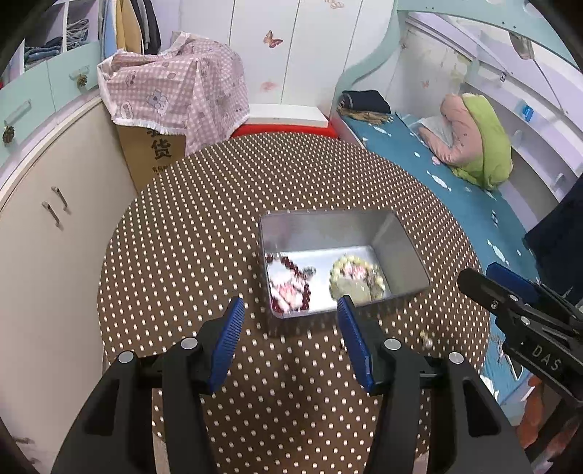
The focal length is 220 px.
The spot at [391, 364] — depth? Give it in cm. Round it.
Roughly 7 cm from the viewpoint.
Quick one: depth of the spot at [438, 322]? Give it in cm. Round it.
Somewhere near 22 cm.
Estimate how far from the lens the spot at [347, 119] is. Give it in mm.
It's roughly 1278 mm from the lens.
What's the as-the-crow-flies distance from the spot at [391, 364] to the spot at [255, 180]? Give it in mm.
Close to 312 mm.
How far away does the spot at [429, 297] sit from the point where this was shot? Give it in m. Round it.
0.24 m from the camera.
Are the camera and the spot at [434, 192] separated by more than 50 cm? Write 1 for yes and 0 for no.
1
